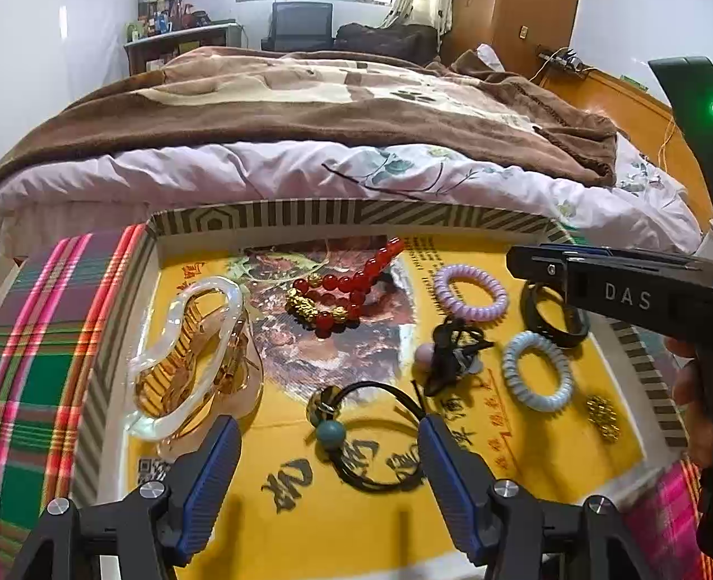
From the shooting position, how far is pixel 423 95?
37.74 inches

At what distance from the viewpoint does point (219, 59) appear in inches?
33.76

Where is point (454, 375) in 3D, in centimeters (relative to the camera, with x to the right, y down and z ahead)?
(4.9, 4.1, 16.2)

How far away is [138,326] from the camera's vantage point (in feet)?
0.566

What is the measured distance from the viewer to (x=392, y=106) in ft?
2.477

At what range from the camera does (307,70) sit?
882 millimetres

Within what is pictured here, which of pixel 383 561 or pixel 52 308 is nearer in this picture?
pixel 383 561

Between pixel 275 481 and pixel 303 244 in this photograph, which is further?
pixel 303 244

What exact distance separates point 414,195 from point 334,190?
122mm

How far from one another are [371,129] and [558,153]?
1.888 feet

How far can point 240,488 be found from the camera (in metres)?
0.124

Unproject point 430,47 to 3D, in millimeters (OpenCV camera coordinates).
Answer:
(544, -1720, 1955)

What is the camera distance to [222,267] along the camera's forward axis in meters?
0.221

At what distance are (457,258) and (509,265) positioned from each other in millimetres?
77

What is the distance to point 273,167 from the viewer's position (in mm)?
481

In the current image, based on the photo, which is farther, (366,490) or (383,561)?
(366,490)

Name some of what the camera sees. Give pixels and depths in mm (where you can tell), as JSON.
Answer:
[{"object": "yellow tray liner", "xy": [336, 527], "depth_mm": 119}, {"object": "bead hair tie", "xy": [369, 437]}]

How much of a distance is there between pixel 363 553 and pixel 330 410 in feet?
0.215
